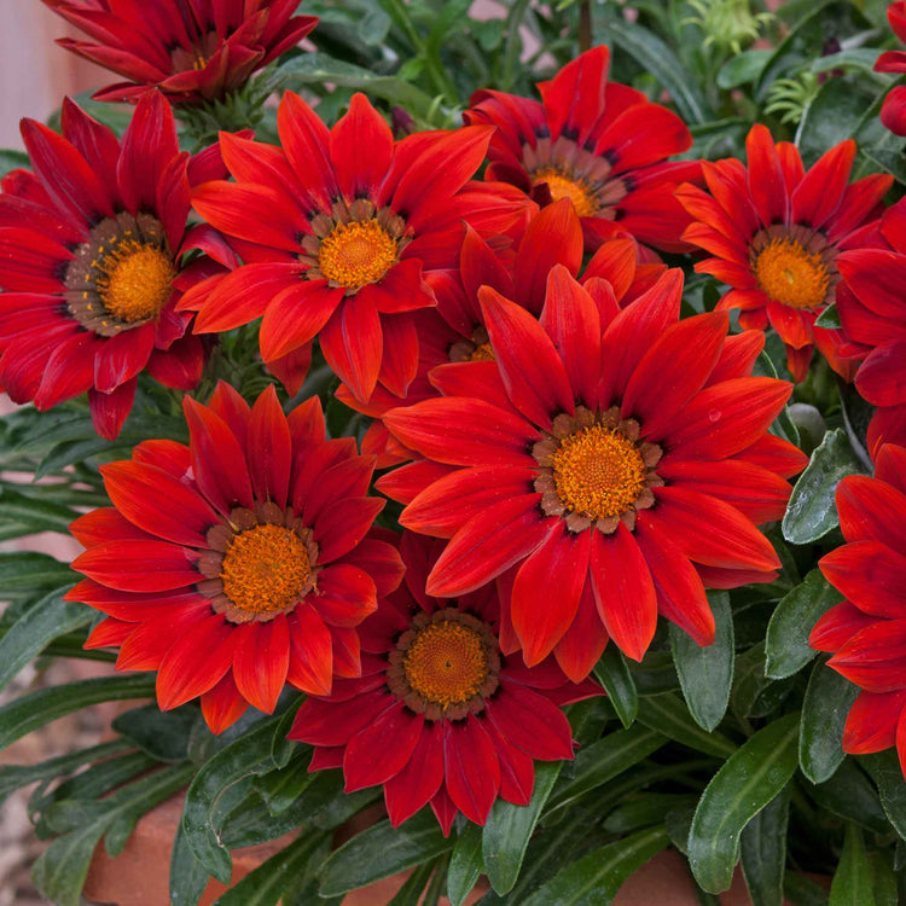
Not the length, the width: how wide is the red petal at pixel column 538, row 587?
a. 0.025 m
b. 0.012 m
b. 0.012 m
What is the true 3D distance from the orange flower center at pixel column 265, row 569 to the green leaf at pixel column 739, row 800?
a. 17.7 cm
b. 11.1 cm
b. 11.1 cm
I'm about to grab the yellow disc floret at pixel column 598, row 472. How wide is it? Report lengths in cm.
1.8 cm
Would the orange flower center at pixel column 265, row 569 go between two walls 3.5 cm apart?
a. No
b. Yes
b. Yes
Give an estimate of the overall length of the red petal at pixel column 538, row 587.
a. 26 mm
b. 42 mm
a. 26 mm
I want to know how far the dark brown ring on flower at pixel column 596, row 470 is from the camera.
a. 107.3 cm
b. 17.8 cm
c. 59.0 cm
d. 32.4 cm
d. 32.4 cm
